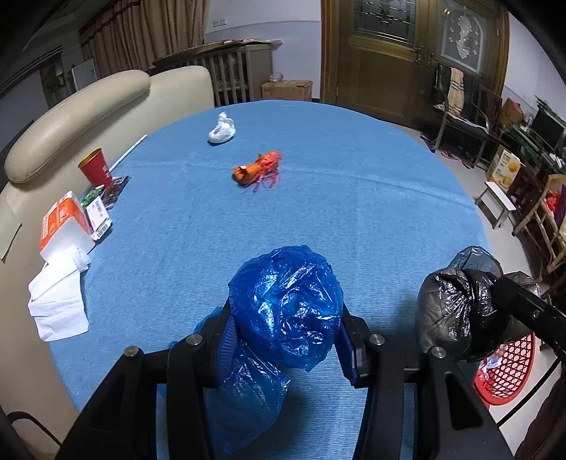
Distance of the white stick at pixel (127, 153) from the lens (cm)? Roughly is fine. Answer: Approximately 45 centimetres.
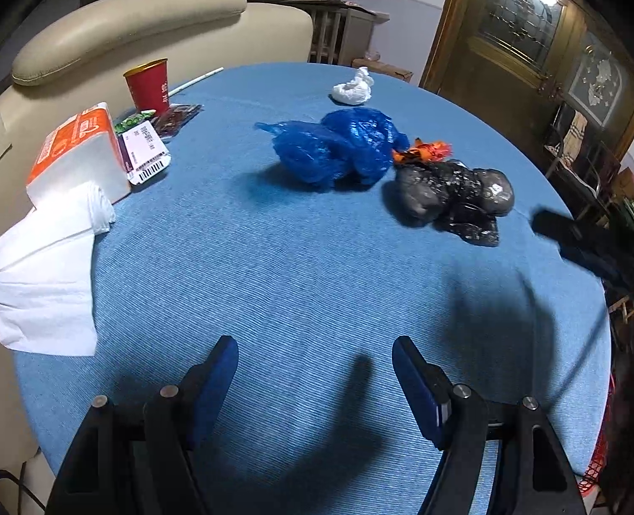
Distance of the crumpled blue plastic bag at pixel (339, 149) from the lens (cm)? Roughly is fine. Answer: Approximately 18 centimetres.
